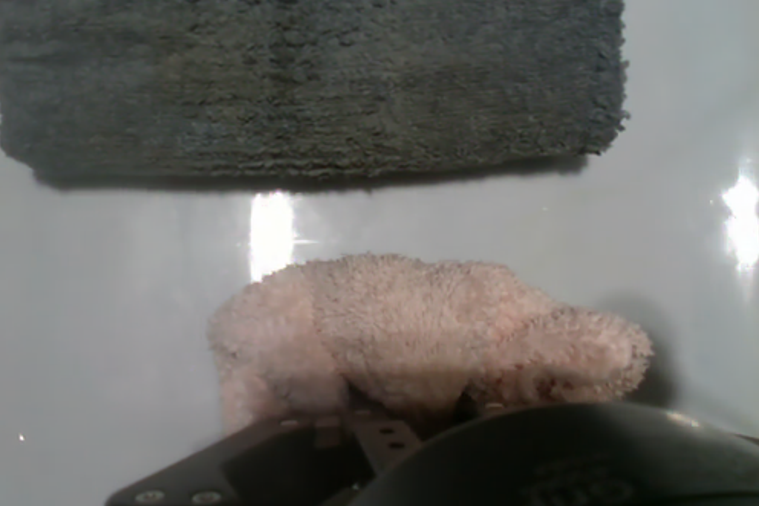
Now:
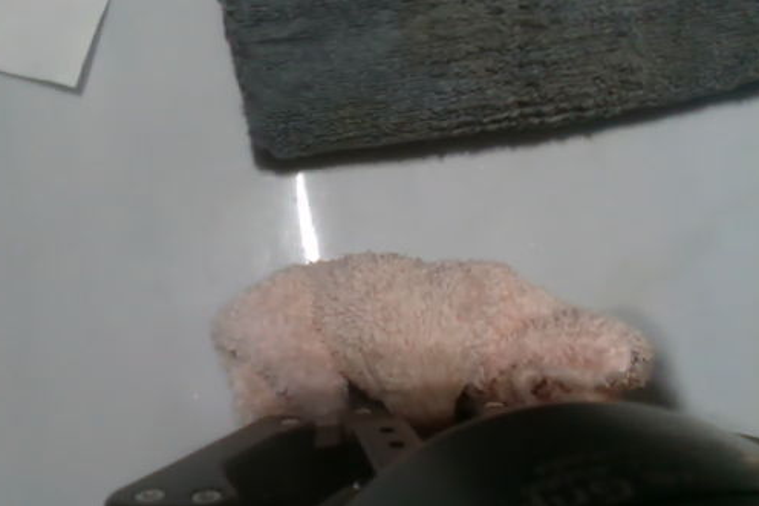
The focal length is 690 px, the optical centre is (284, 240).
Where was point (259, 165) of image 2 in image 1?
[38, 180]
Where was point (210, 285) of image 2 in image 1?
out of view
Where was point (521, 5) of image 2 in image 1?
[270, 58]
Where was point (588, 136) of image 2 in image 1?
[368, 191]
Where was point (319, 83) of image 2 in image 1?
[68, 108]
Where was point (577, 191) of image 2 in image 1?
[350, 245]
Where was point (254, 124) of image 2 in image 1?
[3, 140]
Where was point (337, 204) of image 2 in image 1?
[113, 228]
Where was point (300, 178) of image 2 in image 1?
[78, 197]
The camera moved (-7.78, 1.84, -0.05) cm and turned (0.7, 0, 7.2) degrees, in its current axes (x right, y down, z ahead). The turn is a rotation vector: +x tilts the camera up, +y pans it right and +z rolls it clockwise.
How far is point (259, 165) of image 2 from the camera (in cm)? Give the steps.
Match in image 1: (38, 180)
Lens distortion: small
With the camera's turn undone = (38, 180) rotated by (-0.7, 0, -7.2) degrees = (33, 220)
Parallax in x = 33 − 259 = -226 px
Pixels from centre = 33 − 284 = -251 px
Depth = (focal length × move right − pixels from centre × move ahead) ÷ parallax = (690 × (-7.78) − (-251) × (-0.05)) ÷ (-226) = (-5368.2 − 12.55) ÷ (-226) = -5380.75 ÷ (-226) = 23.8 cm
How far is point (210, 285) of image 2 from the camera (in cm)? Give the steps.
Match in image 1: out of view, so can't triangulate
Depth ≈ 23.6 cm
